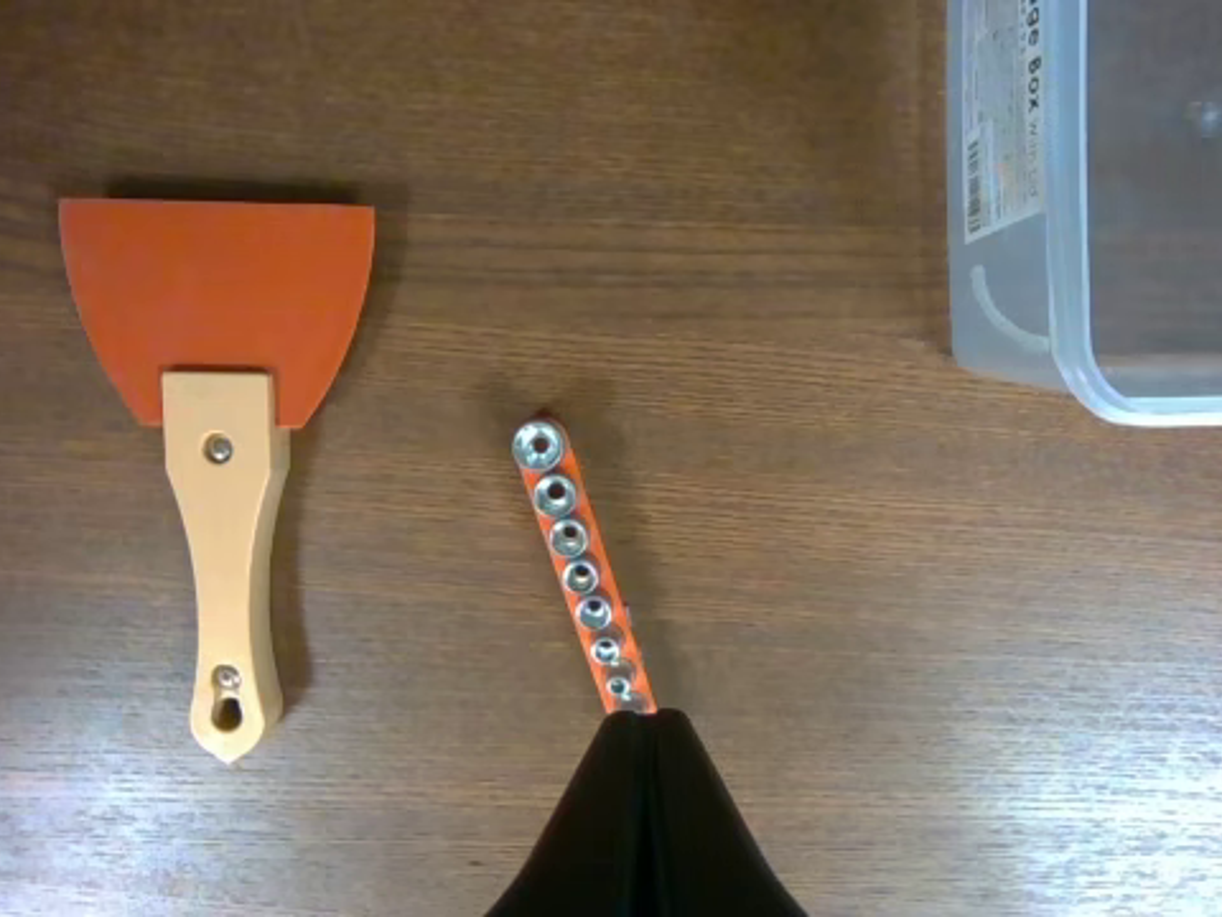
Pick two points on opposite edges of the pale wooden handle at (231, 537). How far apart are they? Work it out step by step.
Physical size ≈ 12.5 cm
Edge pixels: (221, 372), (246, 750)
Size in the image = sqrt((246 - 221)^2 + (750 - 372)^2) = 379 px
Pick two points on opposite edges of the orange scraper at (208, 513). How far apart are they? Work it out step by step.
Physical size ≈ 17.5 cm
Edge pixels: (203, 744), (216, 204)
Size in the image = sqrt((216 - 203)^2 + (744 - 204)^2) = 540 px
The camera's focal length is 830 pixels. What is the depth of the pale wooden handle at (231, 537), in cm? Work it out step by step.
Depth = focal length * physical size / size in the image = 830 * 12.5 / 379 = 27.4 cm
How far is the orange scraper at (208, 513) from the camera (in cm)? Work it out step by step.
Depth = focal length * physical size / size in the image = 830 * 17.5 / 540 = 26.9 cm
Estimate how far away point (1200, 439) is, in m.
0.28
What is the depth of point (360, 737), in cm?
28.9
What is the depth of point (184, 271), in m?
0.26
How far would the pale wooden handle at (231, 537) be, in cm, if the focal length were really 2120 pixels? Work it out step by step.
Depth = focal length * physical size / size in the image = 2120 * 12.5 / 379 = 69.9 cm
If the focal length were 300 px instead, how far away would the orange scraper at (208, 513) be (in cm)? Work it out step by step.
Depth = focal length * physical size / size in the image = 300 * 17.5 / 540 = 9.7 cm
